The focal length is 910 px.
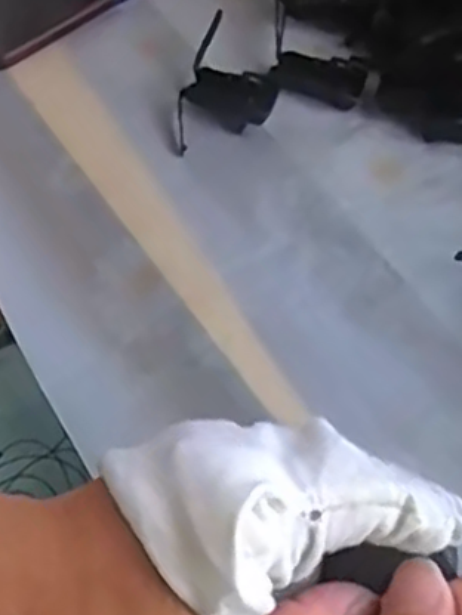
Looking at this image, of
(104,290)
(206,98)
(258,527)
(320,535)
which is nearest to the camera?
(258,527)

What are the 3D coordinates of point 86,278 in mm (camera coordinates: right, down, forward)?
(-66, -13, 412)

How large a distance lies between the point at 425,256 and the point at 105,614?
245mm

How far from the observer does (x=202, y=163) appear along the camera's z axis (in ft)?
1.432

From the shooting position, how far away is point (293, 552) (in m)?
0.231

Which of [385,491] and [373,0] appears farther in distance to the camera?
[373,0]

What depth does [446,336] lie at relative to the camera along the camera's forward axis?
398mm

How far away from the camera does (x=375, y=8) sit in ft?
1.536

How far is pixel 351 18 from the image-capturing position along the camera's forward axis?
1.564ft

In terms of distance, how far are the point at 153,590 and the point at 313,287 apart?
0.671 ft

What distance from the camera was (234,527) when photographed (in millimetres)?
210

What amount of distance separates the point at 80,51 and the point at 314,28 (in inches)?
4.84

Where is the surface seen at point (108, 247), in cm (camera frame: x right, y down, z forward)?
(-5.6, -2.8, 41.3)

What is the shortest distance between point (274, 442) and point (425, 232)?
19.8 cm

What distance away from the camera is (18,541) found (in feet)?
0.797

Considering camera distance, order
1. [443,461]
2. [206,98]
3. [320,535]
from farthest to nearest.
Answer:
[206,98]
[443,461]
[320,535]

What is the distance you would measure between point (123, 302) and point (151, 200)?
53 millimetres

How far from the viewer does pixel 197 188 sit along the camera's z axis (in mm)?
428

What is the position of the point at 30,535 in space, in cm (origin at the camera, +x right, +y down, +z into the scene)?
(-5.5, 6.2, 24.3)

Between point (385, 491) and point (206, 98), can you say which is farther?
point (206, 98)

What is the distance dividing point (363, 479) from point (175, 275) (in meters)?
0.183

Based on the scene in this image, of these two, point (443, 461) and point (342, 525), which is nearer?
point (342, 525)

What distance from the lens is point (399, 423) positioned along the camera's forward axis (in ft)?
1.229
